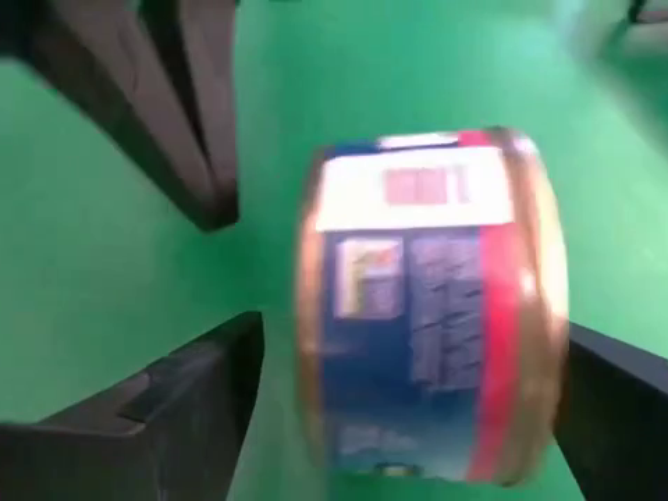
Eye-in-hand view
distance from camera to point x=313, y=411 = 0.077 metres
distance from camera to point x=581, y=383 = 0.080 metres
distance from camera to point x=446, y=284 = 0.071 metres
distance from camera to point x=123, y=138 = 0.116 metres
distance from camera to point x=258, y=173 = 0.193 metres
distance from camera to point x=653, y=315 = 0.158 metres
d(point x=313, y=411, point x=123, y=138) = 0.084 metres
point x=56, y=27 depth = 0.100 metres
